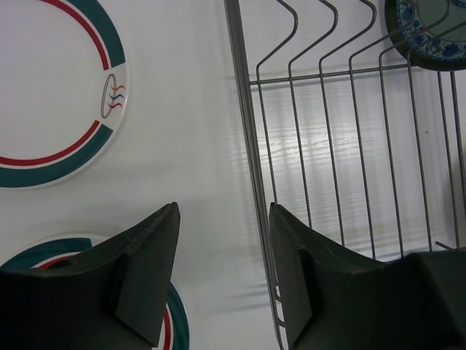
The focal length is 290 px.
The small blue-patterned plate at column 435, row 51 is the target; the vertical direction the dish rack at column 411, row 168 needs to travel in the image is up.
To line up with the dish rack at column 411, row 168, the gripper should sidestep right.
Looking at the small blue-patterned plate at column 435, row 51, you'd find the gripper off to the left in this shot.
